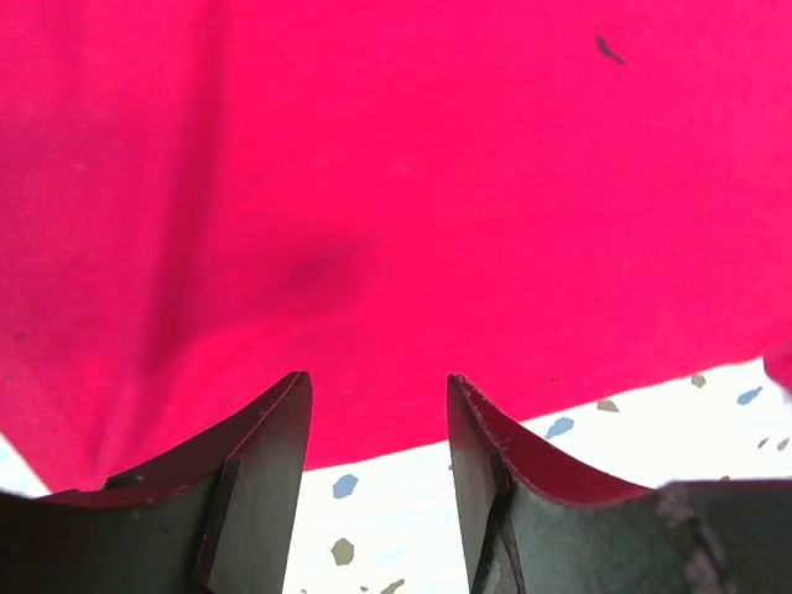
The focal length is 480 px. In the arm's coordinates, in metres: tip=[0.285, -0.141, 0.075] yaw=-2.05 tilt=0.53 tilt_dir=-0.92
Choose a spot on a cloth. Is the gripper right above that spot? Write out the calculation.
Cloth: pixel (378, 197)
Where the gripper would land: (347, 306)
Gap right in the image: about 0.014 m
Gap up in the image: about 0.045 m
Image right, in the arm's axes = (cos(yaw), sin(yaw)) = (cos(-2.05), sin(-2.05)) = (-0.461, -0.887)
Image up, in the arm's axes = (-sin(yaw), cos(yaw)) = (0.887, -0.461)
Move = gap right * image right + gap up * image up = 0.014 * (-0.461, -0.887) + 0.045 * (0.887, -0.461) = (0.033, -0.033) m
New position = tip + move = (0.285, -0.141) + (0.033, -0.033) = (0.318, -0.174) m
Distance to move = sqrt(0.033^2 + (-0.033)^2) = 0.047 m
Lined up (within 0.02 m)? 0.047 >= 0.02, so no
